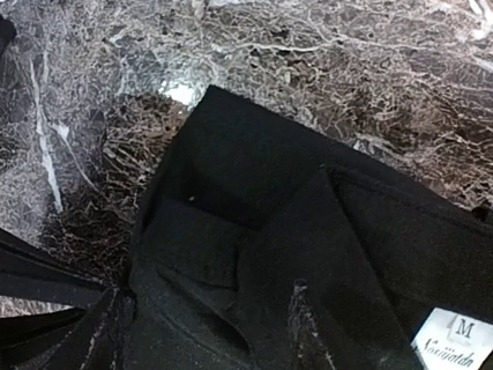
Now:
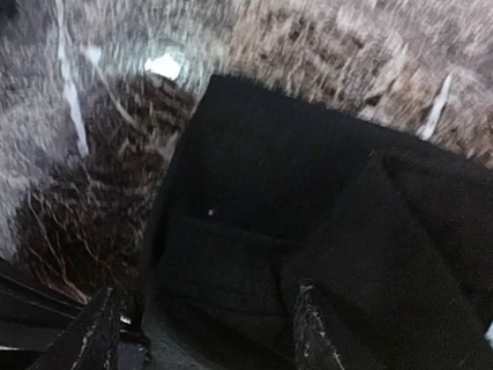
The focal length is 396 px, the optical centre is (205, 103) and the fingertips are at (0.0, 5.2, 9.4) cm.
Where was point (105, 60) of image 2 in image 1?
[72, 137]
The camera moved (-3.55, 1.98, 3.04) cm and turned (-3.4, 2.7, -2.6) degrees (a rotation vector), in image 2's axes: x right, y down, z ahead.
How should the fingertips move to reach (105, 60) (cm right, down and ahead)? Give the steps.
Match in image 1: (72, 137)
Lens distortion: too large to triangulate
Estimated depth: about 15.8 cm
Right of the camera = (x - centre x) * depth / focal length = (105 - 205) * 15.8 / 396 = -4.0 cm
Down from the camera = (y - centre y) * depth / focal length = (60 - 103) * 15.8 / 396 = -1.7 cm
Offset = (right, down, depth) - fingertips = (-4.0, -1.7, 15.8) - (0.0, 5.2, 9.4) = (-4.0, -6.9, 6.4) cm
Would the fingertips close on that exact spot? no
